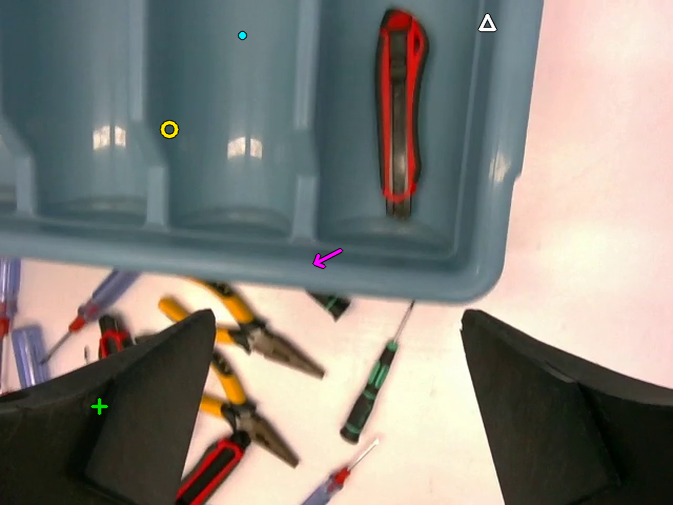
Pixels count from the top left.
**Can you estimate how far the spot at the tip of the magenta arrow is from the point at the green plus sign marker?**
The distance is about 198 mm.

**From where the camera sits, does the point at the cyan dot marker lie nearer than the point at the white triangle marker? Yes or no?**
no

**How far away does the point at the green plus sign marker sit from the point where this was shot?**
About 79 mm.

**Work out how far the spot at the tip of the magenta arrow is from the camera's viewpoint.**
Estimated at 273 mm.

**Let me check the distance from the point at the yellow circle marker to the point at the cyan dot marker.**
Estimated: 98 mm.

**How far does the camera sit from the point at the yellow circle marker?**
The point at the yellow circle marker sits about 315 mm away.

